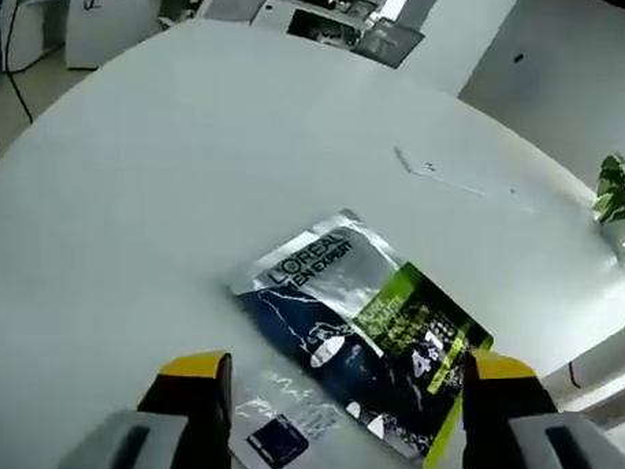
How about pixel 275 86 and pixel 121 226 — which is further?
pixel 275 86

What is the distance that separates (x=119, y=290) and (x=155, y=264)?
1.09 inches

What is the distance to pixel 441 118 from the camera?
53.3 cm

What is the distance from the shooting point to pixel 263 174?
0.232 m

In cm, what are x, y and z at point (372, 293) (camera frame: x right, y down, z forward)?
(3.8, 3.8, 18.1)

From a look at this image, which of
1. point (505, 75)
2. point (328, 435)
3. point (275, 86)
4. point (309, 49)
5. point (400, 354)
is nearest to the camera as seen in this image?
point (328, 435)

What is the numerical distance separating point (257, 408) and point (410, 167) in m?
0.297

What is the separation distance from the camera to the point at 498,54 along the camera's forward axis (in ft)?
7.576

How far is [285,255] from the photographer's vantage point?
0.184 meters

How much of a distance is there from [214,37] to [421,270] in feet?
1.931

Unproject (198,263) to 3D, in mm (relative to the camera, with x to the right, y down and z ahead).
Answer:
(-68, 17, 162)

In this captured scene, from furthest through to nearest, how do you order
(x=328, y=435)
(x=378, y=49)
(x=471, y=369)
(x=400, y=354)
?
(x=378, y=49)
(x=400, y=354)
(x=328, y=435)
(x=471, y=369)

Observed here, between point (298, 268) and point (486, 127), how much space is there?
2.538ft

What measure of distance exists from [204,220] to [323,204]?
9.4 centimetres

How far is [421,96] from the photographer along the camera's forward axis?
61.7 cm

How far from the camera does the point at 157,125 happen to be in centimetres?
23.4

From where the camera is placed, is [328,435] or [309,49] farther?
[309,49]

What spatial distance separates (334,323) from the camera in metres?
0.160

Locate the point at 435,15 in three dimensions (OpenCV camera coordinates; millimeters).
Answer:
(998, -1909, 1800)

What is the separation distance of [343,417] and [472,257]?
0.195m

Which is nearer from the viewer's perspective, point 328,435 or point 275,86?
point 328,435

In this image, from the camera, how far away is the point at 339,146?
30.0cm

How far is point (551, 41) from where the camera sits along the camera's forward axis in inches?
64.68
